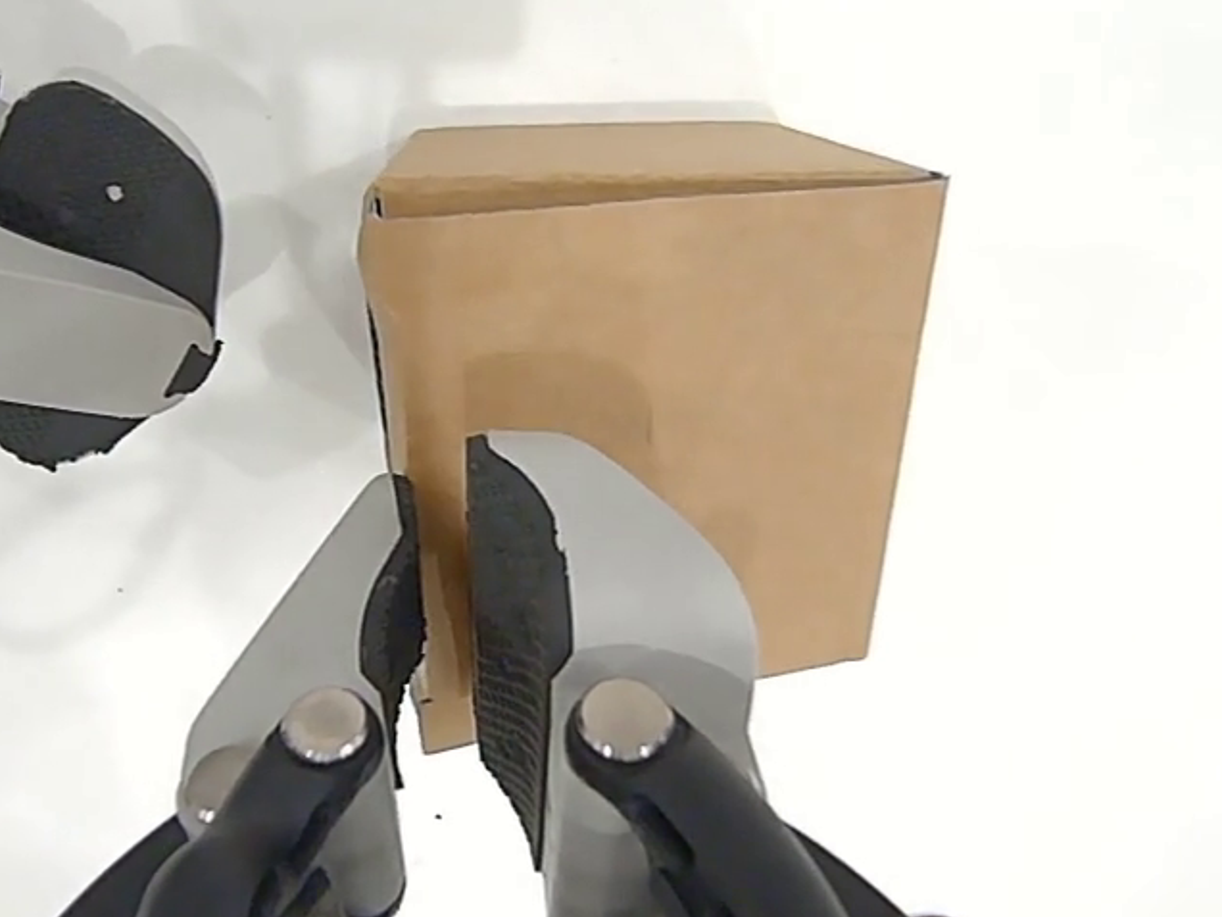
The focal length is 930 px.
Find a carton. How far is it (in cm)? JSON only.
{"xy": [692, 366], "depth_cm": 12.7}
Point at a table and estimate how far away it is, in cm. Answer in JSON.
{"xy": [1178, 95], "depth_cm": 19.8}
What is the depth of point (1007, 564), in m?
0.250
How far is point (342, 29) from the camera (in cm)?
18.7
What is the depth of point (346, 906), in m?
0.087
